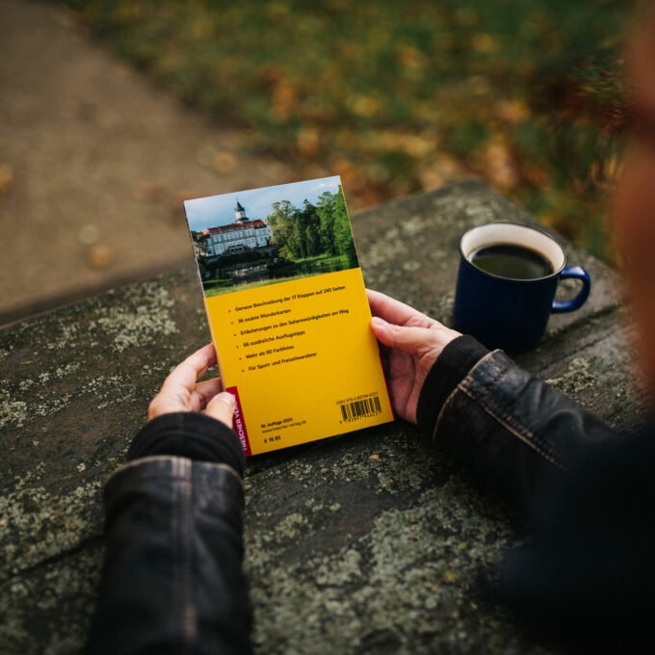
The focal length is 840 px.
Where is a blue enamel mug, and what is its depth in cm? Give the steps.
Position in the image: (511, 295)
Opposite edges: (460, 330), (560, 246)
Apparent size = √((560 − 460)² + (330 − 246)²) = 131 px
True size ≈ 10.1 cm
Distance from the camera = focal length × true size / apparent size = 840 × 10.1 / 131 = 64.8 cm
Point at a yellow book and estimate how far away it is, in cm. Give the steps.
Position in the image: (288, 313)
Opposite edges: (257, 190), (321, 438)
Apparent size = √((321 − 257)² + (438 − 190)²) = 256 px
True size ≈ 18.4 cm
Distance from the camera = focal length × true size / apparent size = 840 × 18.4 / 256 = 60.4 cm
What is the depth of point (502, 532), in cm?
55.1
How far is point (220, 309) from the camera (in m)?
0.59
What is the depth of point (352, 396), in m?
0.61
